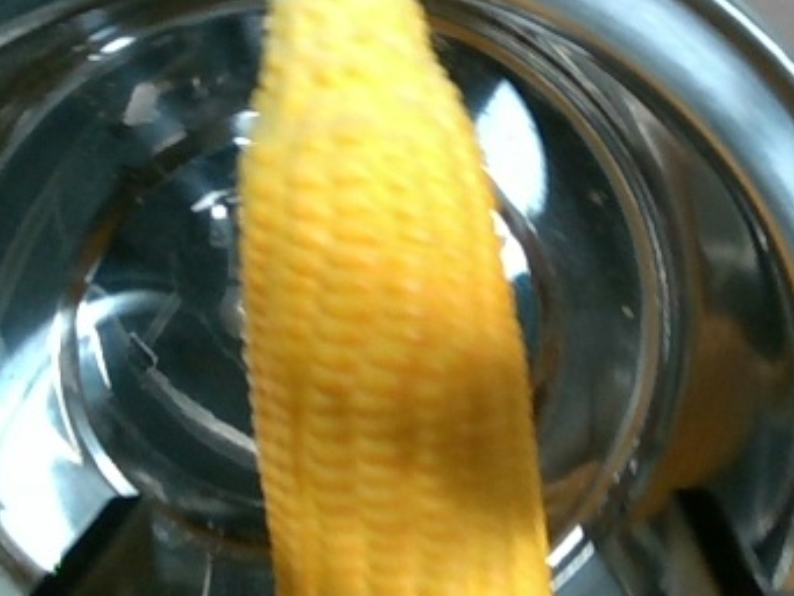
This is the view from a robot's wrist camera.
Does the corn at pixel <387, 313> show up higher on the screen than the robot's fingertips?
yes
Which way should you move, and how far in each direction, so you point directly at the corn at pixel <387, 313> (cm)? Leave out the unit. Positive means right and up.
-0.4, 3.9
